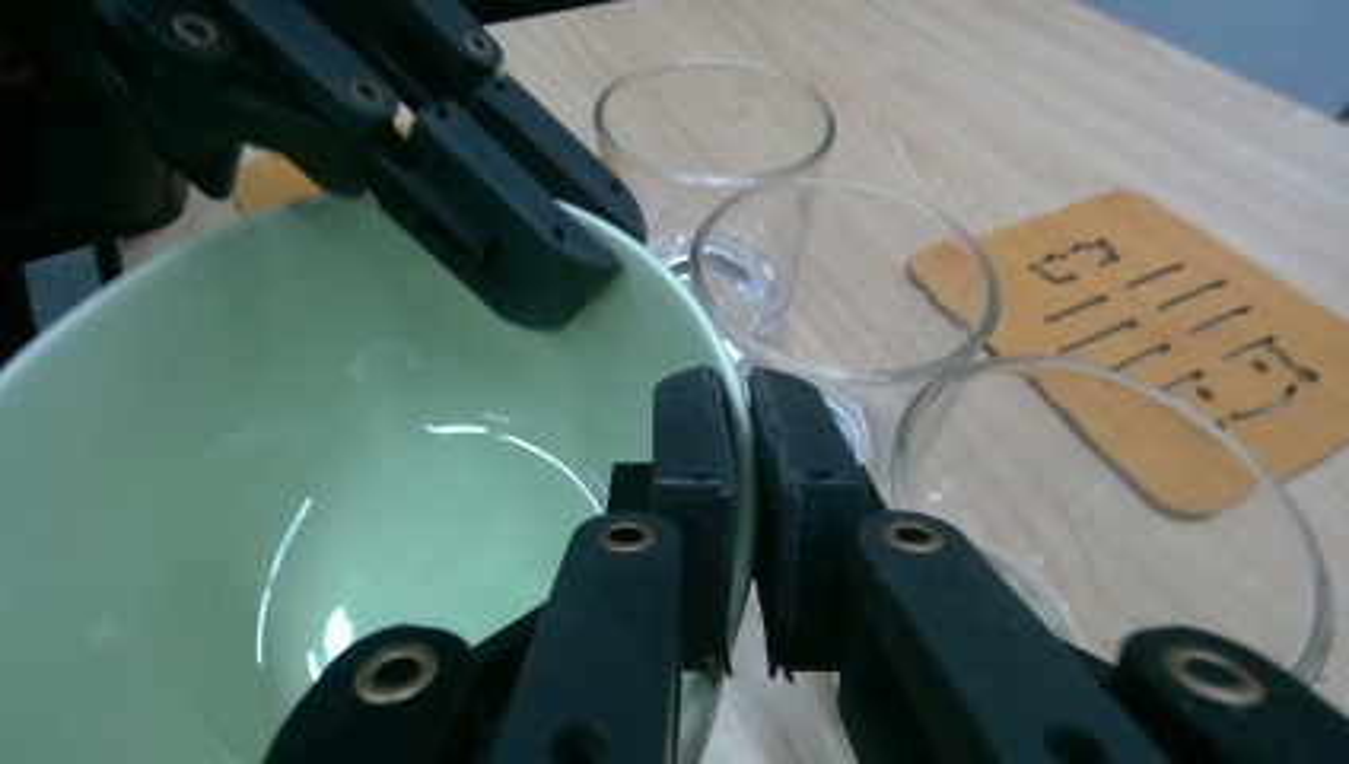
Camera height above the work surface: 19.3 centimeters
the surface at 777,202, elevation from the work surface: 7.8 centimeters
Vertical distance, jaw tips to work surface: 10.3 centimeters
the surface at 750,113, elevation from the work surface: 7.3 centimeters
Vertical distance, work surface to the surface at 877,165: 0.0 centimeters
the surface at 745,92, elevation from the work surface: 7.8 centimeters
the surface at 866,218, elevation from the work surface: 7.7 centimeters
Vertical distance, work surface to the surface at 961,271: 8.0 centimeters
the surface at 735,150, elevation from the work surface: 6.0 centimeters
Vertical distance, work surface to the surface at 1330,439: 0.0 centimeters
